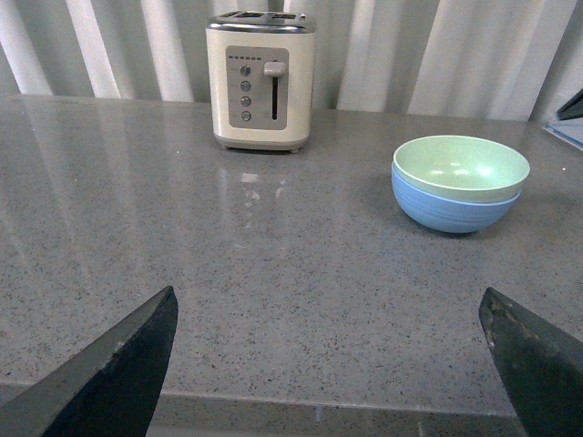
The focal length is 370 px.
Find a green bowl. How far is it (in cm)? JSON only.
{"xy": [460, 167], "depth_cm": 44.2}
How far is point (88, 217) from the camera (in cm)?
39.4
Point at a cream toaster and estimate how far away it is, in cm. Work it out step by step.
Pixel: (261, 80)
Opposite edges: (210, 78), (313, 83)
Apparent size = sqrt((313 - 210)^2 + (83 - 78)^2) = 103 px
Real size: about 14.2 cm
Depth = focal length * real size / apparent size = 370 * 14.2 / 103 = 51.0 cm
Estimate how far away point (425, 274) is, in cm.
33.3
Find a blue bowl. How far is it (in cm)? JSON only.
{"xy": [453, 208], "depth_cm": 34.6}
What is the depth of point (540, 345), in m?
0.078
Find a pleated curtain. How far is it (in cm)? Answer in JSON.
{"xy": [410, 55], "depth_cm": 74.5}
